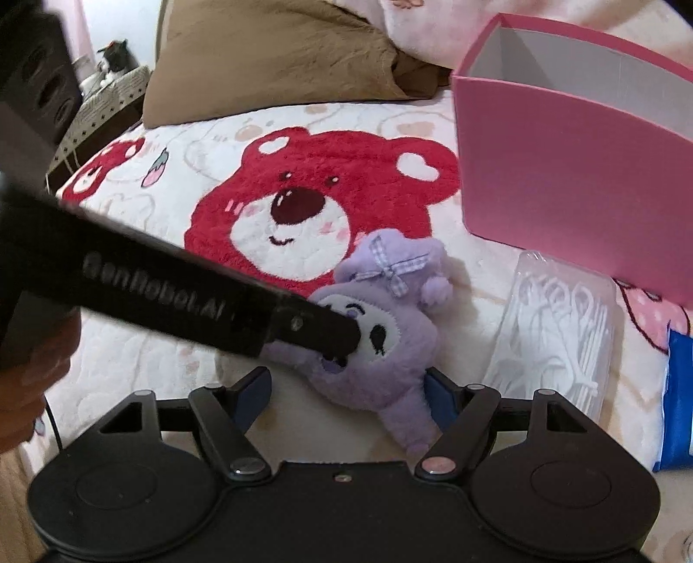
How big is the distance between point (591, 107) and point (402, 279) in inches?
4.67

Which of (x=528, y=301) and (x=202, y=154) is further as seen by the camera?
(x=202, y=154)

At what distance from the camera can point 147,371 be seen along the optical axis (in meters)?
0.191

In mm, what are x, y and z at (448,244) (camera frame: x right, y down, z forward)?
(67, -36, 196)

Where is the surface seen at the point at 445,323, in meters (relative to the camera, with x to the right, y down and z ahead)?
(0.054, 0.012, 0.166)

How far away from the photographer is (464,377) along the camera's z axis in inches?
5.82

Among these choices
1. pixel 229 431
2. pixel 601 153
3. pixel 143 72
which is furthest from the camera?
pixel 143 72

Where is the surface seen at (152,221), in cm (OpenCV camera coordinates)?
(-21.0, -8.8, 30.7)

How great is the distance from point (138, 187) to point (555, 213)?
48.4 cm

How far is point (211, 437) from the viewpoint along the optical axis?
0.214 ft

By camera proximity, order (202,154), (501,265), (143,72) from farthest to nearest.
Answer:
(143,72), (202,154), (501,265)

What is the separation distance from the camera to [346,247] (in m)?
0.214

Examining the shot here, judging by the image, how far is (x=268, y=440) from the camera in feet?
0.483

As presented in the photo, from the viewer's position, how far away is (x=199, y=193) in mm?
306

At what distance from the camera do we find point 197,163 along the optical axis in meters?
0.351

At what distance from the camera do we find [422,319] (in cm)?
14.4

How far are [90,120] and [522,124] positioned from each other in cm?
139.0

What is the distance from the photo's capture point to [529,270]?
14.6cm

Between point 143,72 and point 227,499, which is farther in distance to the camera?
point 143,72

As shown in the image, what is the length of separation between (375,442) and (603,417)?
0.380 feet

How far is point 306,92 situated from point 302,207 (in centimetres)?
20.6

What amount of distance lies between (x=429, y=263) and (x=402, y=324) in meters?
0.036

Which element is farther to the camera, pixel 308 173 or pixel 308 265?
pixel 308 173
